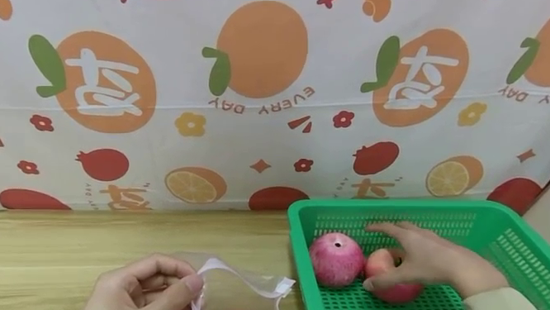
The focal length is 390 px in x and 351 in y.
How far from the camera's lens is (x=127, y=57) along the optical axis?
44.8 cm

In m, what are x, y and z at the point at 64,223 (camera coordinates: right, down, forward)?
(-0.344, 0.124, 0.600)

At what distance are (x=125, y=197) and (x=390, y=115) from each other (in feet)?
1.43

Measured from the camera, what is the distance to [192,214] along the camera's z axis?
0.68 metres

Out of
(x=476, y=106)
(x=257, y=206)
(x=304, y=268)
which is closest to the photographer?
(x=304, y=268)

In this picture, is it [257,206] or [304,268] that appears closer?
[304,268]

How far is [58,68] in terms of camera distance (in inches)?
17.37

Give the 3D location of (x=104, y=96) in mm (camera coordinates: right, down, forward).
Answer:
(-217, -83, 477)

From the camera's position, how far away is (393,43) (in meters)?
0.50

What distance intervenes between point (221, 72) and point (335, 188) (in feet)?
1.04

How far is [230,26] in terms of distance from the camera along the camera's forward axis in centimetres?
43.8

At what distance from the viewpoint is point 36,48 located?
42.2 centimetres

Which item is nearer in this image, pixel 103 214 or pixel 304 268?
pixel 304 268

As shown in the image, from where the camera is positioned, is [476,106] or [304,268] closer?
[304,268]

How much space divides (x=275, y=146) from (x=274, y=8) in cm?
22.0

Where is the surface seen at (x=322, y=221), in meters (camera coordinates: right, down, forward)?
(0.070, 0.112, 0.597)

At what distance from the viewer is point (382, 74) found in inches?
20.79

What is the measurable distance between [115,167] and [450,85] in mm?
499

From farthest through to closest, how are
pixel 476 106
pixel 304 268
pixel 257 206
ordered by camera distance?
pixel 257 206
pixel 476 106
pixel 304 268

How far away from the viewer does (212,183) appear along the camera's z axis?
61.8 centimetres

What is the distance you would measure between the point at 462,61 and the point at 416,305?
14.88 inches

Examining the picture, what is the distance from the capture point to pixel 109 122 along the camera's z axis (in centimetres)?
50.3

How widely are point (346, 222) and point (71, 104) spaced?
42.7 cm
